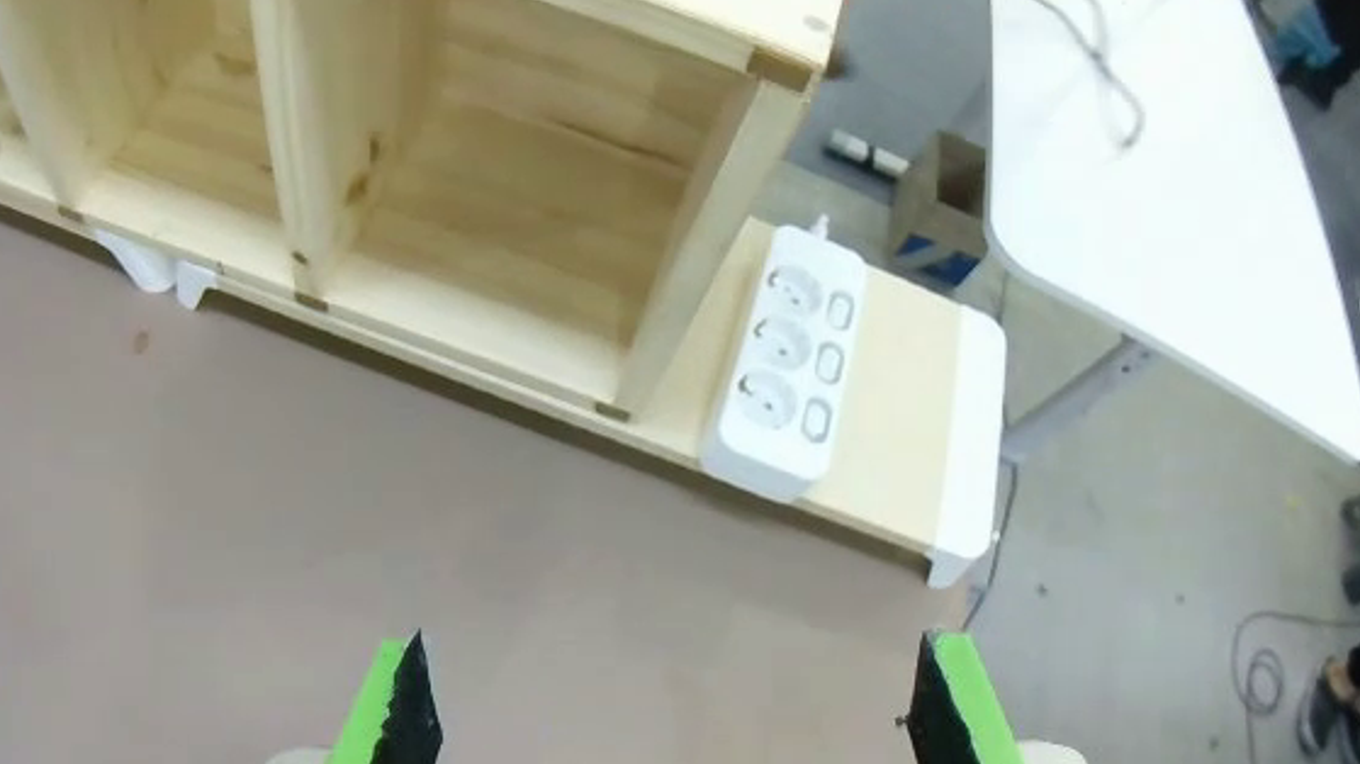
the white power strip @ (784, 349) aperture needed: 67 millimetres.
distance between the white power strip @ (784, 349) and the white side table @ (1190, 225): 676 millimetres.
